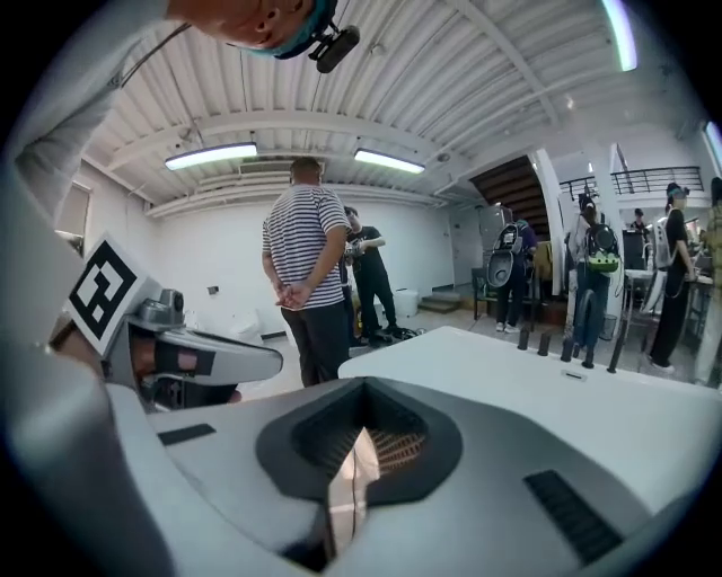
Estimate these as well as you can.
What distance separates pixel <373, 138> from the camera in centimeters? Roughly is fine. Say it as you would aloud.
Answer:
one hundred ninety-two centimetres
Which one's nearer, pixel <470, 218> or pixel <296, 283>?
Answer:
pixel <296, 283>
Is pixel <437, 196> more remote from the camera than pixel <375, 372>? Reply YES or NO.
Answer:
YES
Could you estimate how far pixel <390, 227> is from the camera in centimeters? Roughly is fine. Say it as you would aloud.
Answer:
three hundred fifty-eight centimetres
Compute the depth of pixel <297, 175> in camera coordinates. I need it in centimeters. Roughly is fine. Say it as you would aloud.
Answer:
seventy-eight centimetres
